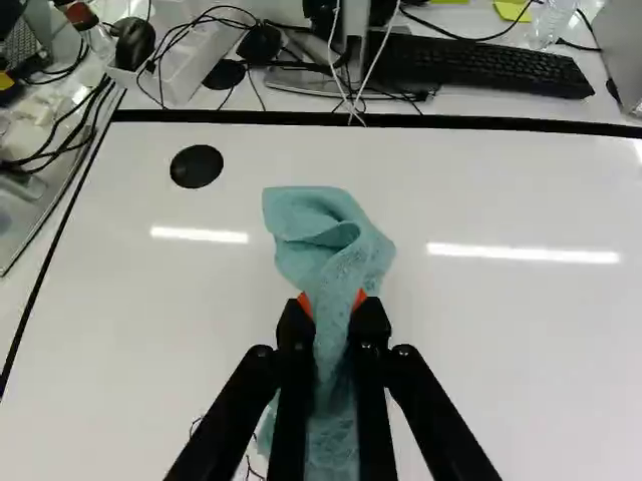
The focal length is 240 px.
how much farther is the spot at pixel 482,168 compared to the green towel located at 326,235
Answer in cm.
23.8 cm
what is distance between the spot at pixel 107,228 and the spot at pixel 424,193
Answer in cm.
49.2 cm
I want to know how far the spot at pixel 440,224 is from the camera. Answer in cm.
36.8 cm
Say the depth of the spot at pixel 107,228. Answer in cm.
35.4 cm
which is deeper the spot at pixel 545,459 or the spot at pixel 441,102
The spot at pixel 441,102
The spot at pixel 424,193 closer than 50 cm to the lens? Write 1 for yes and 0 for no.
1
